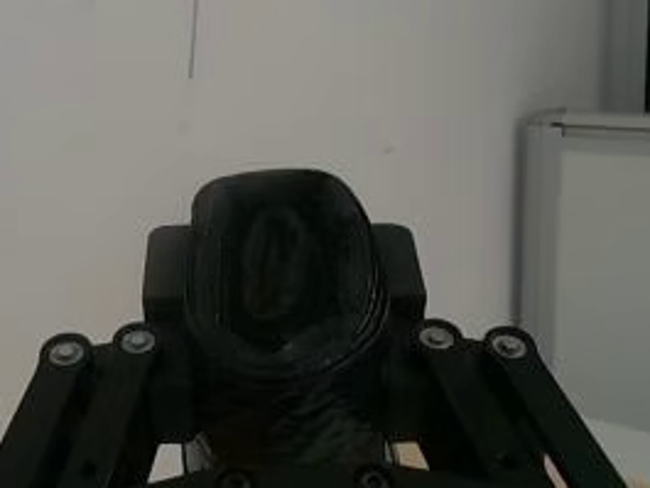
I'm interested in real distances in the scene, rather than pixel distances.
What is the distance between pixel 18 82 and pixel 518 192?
2.122 feet

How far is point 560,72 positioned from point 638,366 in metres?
0.317

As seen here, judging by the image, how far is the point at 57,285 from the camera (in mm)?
454

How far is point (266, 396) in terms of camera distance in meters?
0.158

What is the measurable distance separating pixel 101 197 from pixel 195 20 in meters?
0.102

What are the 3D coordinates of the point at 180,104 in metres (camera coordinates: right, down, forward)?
(-0.075, -0.072, 0.491)

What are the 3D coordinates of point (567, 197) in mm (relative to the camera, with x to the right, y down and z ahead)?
(233, -46, 955)

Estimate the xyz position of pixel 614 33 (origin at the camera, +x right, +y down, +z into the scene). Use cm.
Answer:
(34.2, -25.1, 115.5)

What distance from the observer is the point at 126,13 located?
0.437m

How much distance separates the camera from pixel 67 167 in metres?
0.439

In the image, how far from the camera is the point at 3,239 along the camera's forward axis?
41.8cm

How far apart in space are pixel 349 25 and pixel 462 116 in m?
0.226

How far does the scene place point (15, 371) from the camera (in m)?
0.439

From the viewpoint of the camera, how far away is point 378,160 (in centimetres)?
69.0

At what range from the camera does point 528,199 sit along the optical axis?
96.4 centimetres

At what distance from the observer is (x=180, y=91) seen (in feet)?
1.604
